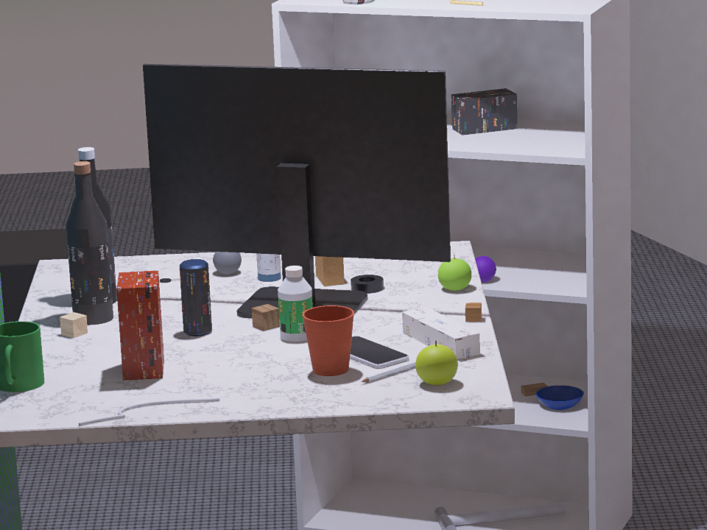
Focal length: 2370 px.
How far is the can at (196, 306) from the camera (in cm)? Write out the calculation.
Real span ~ 14.2 cm
Endpoints: (193, 259), (198, 336)
Span in pixels = sqrt((198 - 193)**2 + (336 - 259)**2) = 77 px
Distance from the camera = focal length * real span / span in pixels = 2370 * 14.2 / 77 = 437.1 cm
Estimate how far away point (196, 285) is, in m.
4.299
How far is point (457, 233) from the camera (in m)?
5.419
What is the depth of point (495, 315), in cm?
544.4
